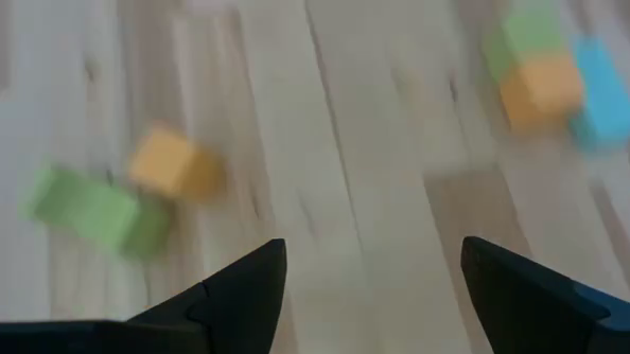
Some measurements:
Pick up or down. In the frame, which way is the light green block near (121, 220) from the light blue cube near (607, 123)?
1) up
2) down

2

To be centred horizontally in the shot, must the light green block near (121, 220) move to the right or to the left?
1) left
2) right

2

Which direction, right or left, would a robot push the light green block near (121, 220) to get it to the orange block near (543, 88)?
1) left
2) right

2

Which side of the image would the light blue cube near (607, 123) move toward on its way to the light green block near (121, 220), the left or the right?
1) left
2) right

1

